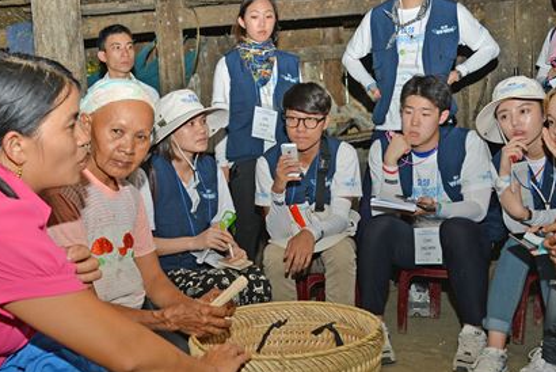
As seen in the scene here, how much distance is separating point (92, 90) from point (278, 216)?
1713mm

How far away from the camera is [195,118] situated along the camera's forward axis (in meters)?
3.48

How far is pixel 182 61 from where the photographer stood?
21.4 feet

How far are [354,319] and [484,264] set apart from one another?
162 centimetres

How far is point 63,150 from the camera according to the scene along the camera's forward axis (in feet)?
5.11

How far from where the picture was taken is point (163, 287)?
256 centimetres

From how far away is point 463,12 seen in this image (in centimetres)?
467

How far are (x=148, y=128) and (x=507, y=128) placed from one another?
2.27 m

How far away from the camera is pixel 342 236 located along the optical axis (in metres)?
3.81

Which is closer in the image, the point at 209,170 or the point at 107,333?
the point at 107,333

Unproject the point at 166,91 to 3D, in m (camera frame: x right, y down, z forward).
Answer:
(-1.19, -1.00, 6.56)

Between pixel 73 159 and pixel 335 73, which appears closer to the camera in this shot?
pixel 73 159

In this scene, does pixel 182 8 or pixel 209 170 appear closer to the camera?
pixel 209 170

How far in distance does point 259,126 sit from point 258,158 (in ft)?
1.20

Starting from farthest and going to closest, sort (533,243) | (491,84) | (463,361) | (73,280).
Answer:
(491,84)
(463,361)
(533,243)
(73,280)

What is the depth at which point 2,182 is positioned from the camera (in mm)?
1378

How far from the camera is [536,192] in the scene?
3.64 m

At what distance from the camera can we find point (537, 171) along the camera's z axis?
3.67 meters

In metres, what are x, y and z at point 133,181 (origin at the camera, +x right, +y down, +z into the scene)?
(-0.72, -0.02, 3.05)

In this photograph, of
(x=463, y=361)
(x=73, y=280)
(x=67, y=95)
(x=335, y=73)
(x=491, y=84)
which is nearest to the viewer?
(x=73, y=280)

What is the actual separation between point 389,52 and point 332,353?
335 centimetres

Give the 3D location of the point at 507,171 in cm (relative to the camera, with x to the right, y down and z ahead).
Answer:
(132, -8, 365)

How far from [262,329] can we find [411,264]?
1755mm
